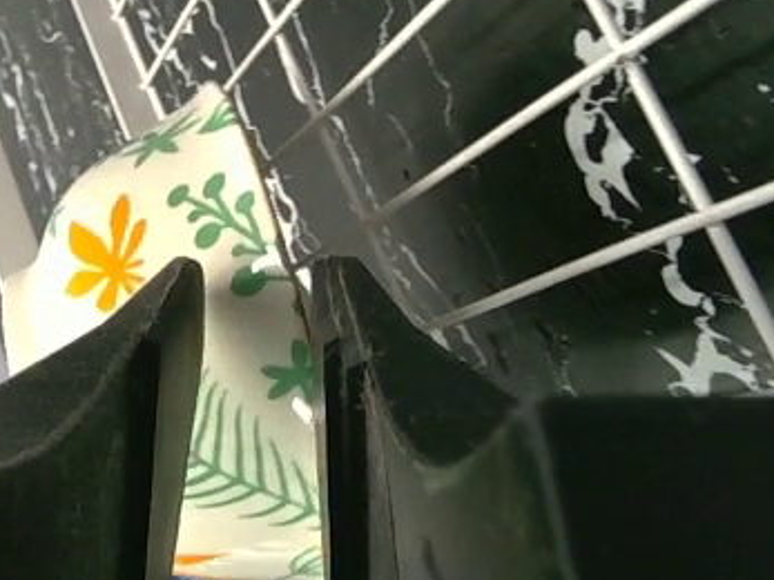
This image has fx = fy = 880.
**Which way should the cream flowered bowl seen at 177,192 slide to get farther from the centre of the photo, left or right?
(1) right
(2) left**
2

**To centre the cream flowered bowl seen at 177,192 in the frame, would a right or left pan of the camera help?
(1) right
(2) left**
2

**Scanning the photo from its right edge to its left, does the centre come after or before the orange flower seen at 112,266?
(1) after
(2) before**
2

